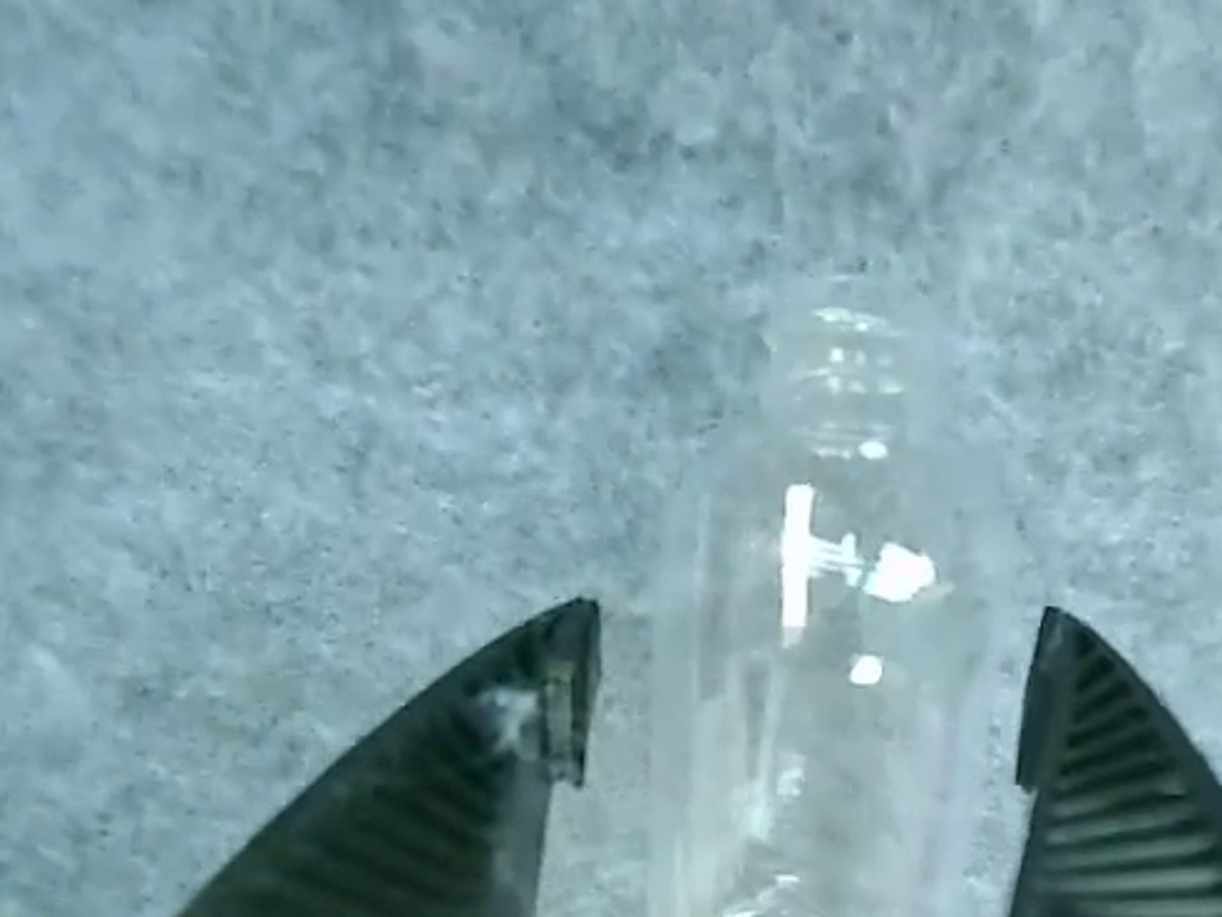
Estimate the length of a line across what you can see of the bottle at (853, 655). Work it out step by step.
Real span ≈ 4.7 cm
Edge pixels: (654, 645), (991, 663)
Span in the image = √((991 - 654)² + (663 - 645)²) = 337 px
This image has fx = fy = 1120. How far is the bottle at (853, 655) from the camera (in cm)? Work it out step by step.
Depth = focal length · real span / span in the image = 1120 · 4.7 / 337 = 15.6 cm
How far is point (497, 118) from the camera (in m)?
0.132
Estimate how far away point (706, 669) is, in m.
0.156
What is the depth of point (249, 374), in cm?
14.7
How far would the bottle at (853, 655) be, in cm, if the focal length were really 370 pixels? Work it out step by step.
Depth = focal length · real span / span in the image = 370 · 4.7 / 337 = 5.2 cm
